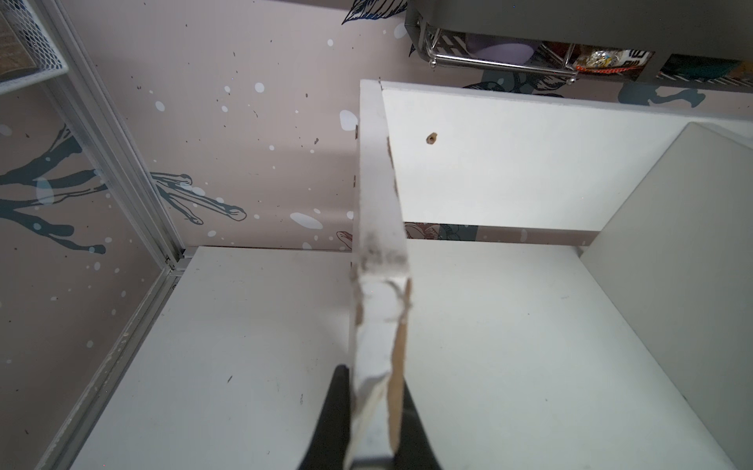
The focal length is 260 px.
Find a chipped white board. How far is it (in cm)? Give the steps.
Location: (537, 162)
Edges: (556, 229), (568, 98)
Size in pixels = sqrt((568 - 556)^2 + (229 - 98)^2) = 132 px
Real size ≈ 8.7 cm
Distance from the camera = focal length * real size / size in pixels = 260 * 8.7 / 132 = 17.1 cm
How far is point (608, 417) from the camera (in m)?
0.141
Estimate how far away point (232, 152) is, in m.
0.432
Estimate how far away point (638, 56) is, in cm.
22.0
